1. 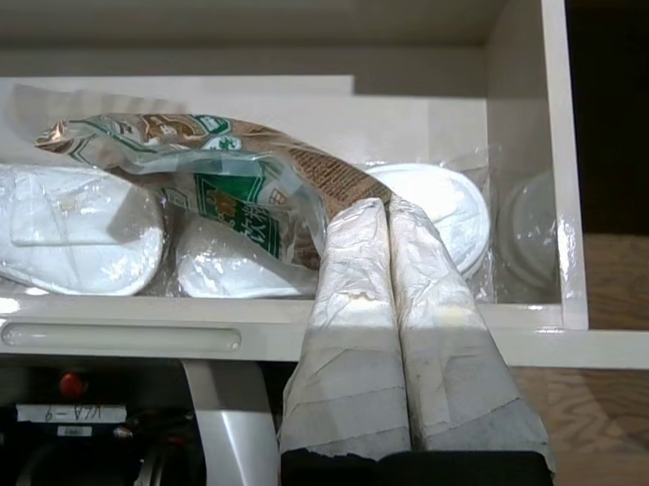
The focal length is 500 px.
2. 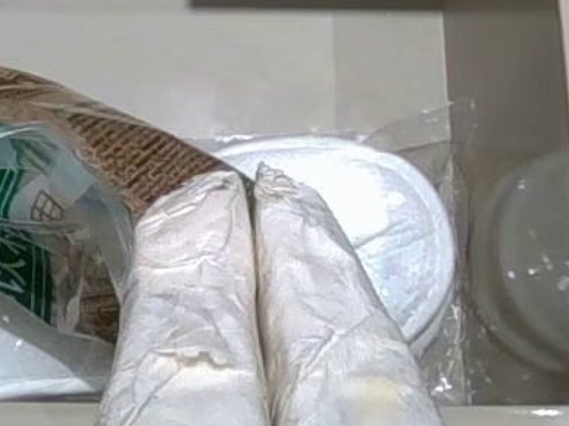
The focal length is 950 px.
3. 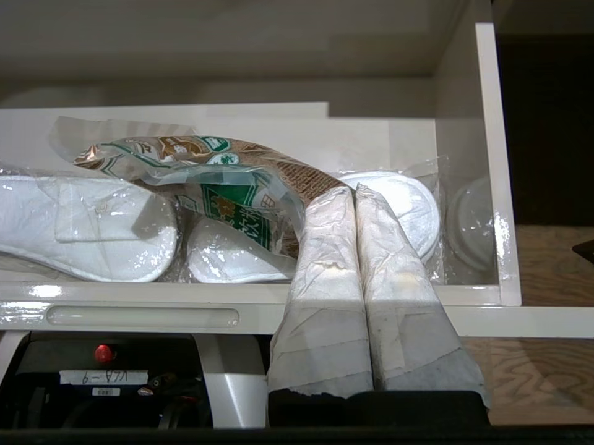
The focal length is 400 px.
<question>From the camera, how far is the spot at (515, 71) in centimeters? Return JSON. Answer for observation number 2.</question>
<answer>{"result_cm": 37.4}</answer>
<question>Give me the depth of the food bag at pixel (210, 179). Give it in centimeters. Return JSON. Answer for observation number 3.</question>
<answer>{"result_cm": 27.8}</answer>
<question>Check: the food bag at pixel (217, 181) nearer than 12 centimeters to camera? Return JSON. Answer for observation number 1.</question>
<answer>{"result": false}</answer>
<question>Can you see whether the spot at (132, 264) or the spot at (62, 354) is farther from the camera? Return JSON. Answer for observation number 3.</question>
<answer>{"result": "spot at (62, 354)"}</answer>
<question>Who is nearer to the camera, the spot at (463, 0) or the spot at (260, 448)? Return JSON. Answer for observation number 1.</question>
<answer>{"result": "spot at (463, 0)"}</answer>
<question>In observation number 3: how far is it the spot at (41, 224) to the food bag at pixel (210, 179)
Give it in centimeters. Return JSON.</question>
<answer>{"result_cm": 27.4}</answer>
